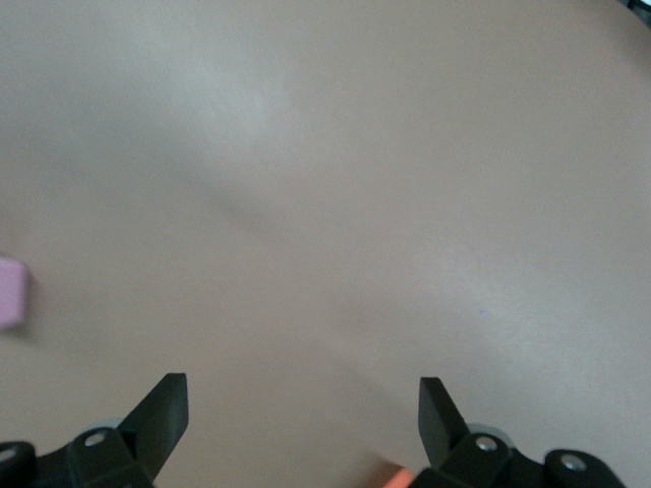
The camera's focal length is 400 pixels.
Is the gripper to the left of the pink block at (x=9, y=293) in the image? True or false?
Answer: false
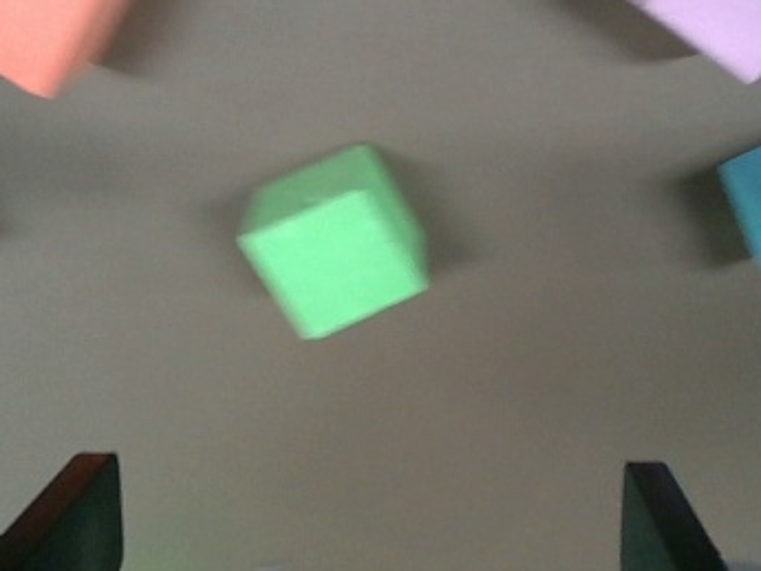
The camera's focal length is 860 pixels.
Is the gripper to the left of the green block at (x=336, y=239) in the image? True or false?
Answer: false
